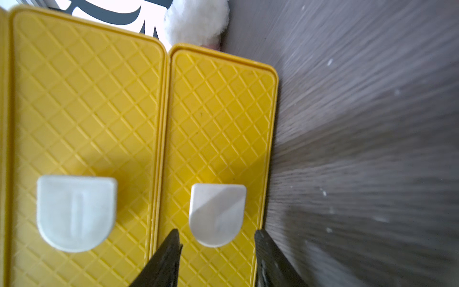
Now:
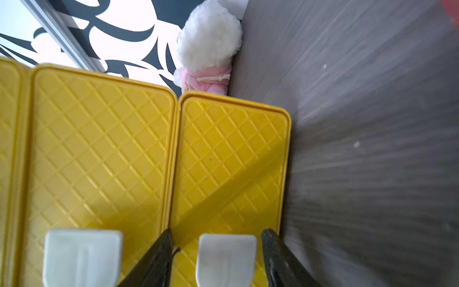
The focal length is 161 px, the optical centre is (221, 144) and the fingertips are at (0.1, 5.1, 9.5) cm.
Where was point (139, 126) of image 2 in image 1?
[128, 77]
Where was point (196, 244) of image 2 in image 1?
[188, 195]
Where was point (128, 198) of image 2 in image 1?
[120, 150]
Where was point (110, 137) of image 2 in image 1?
[99, 87]
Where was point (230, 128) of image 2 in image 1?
[220, 83]
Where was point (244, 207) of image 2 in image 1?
[234, 161]
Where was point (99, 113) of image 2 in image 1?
[86, 61]
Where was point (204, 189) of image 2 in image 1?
[196, 143]
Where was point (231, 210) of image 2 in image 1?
[222, 164]
